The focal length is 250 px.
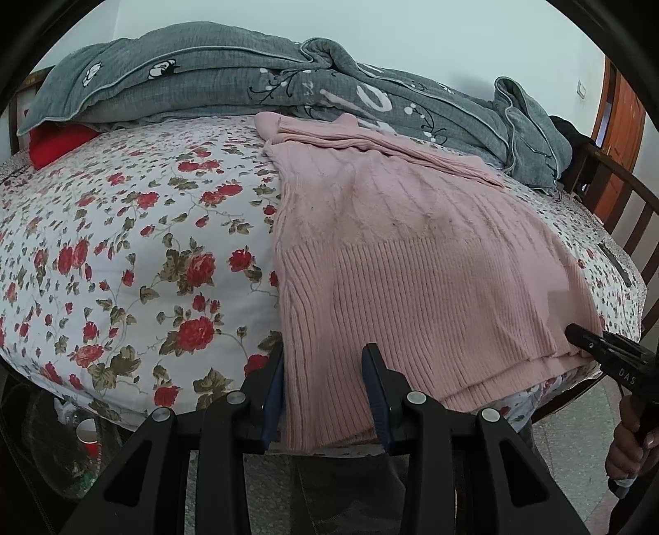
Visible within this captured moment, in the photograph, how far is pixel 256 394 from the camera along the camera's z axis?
79mm

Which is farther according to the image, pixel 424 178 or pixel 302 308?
pixel 424 178

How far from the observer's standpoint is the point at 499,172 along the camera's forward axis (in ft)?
1.768

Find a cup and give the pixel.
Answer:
(86, 432)

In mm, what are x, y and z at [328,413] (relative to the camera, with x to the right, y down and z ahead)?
(2, 57, 104)

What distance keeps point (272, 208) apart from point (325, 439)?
0.144 metres

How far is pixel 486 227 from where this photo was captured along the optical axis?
0.185 metres

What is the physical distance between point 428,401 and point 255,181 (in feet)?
0.613

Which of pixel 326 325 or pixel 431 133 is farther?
pixel 431 133

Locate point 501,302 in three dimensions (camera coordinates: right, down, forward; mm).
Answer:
(127, 11, 150)

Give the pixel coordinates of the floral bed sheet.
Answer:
[124,247]

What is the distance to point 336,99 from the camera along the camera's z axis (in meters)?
0.461

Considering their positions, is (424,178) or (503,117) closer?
(424,178)

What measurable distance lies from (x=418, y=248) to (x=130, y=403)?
19.1 centimetres

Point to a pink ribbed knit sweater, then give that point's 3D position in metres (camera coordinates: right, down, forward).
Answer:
[412, 256], at (0.054, -0.019, 0.151)

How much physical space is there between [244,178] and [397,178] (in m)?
0.134

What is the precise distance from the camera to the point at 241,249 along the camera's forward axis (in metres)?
0.142

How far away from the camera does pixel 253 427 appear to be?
67 mm

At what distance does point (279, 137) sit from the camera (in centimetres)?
25.8

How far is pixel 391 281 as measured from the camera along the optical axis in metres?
0.140

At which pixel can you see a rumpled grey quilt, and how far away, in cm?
(247, 82), 40.9 cm
